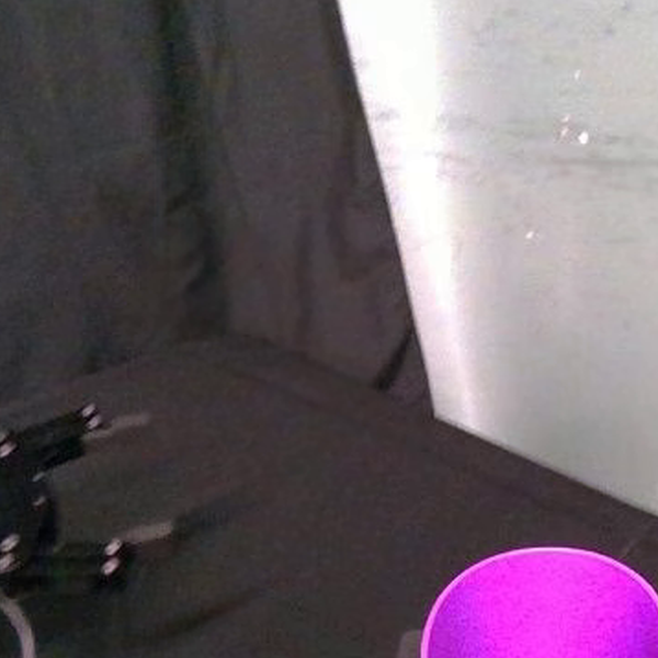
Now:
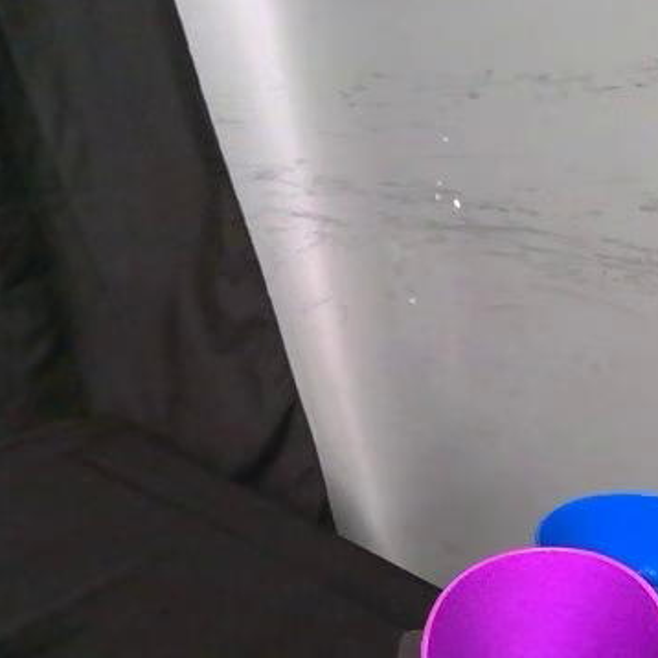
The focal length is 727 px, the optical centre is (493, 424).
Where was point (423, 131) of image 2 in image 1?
[554, 67]
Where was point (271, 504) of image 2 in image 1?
[413, 409]
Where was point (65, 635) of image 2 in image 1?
[250, 505]
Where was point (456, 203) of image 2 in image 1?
[582, 138]
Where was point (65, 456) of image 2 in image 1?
[219, 366]
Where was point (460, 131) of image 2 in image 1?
[592, 67]
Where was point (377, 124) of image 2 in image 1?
[507, 61]
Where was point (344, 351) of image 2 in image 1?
[456, 286]
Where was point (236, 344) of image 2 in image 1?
[362, 273]
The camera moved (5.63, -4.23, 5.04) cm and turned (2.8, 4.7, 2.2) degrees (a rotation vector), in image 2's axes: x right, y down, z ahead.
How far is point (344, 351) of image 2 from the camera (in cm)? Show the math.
Same point in image 1: (456, 286)
Lens distortion: small
With the camera's turn undone = (456, 286) rotated by (-2.8, -4.7, -2.2) degrees = (392, 324)
Shift in x = 392 - 344 = 48 px
Pixels from centre = 392 - 493 = -101 px
Depth = (focal length · move right - pixels from centre · move ahead) / shift = (727 · 5.63 - (-101) · 5.04) / 48 = (4093.01 - (-509.04)) / 48 = 4602.05 / 48 = 95.9 cm
